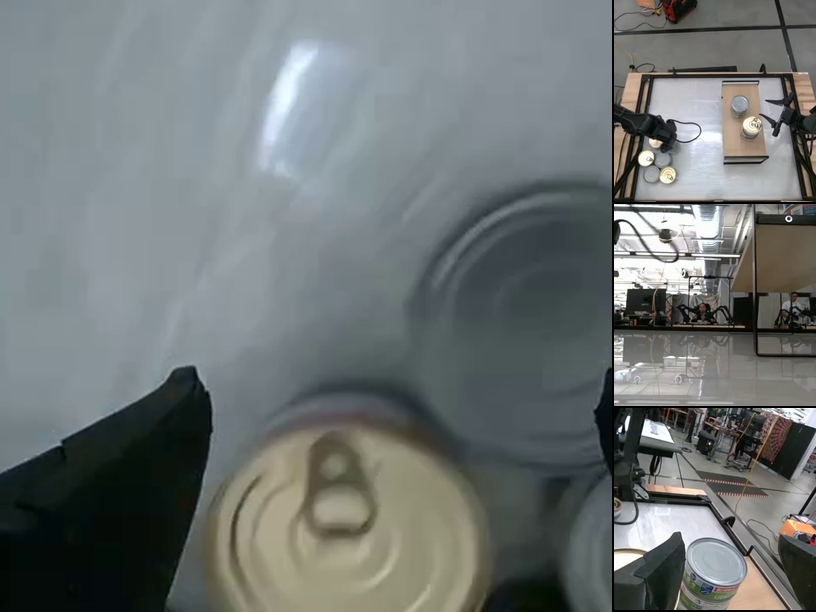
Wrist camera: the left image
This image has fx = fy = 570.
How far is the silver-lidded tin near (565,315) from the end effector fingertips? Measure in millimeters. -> Roughly 73mm.
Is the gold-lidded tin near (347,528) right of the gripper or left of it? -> It's left for the gold-lidded tin near (347,528).
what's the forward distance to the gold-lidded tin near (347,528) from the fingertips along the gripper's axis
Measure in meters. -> I'd say 0.037m.
